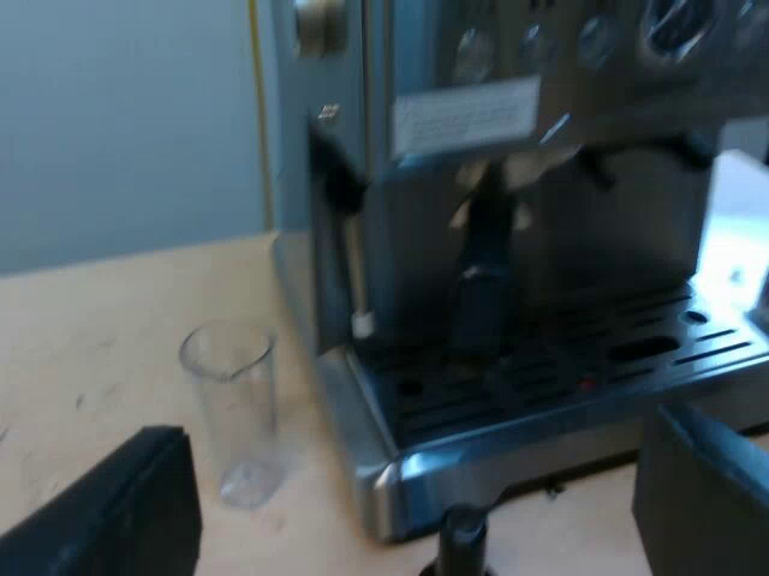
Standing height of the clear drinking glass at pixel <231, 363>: 113 mm
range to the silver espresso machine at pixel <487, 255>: 328 mm
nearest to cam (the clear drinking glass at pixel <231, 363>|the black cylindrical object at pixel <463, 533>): the black cylindrical object
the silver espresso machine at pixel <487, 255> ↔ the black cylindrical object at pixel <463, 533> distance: 139 mm
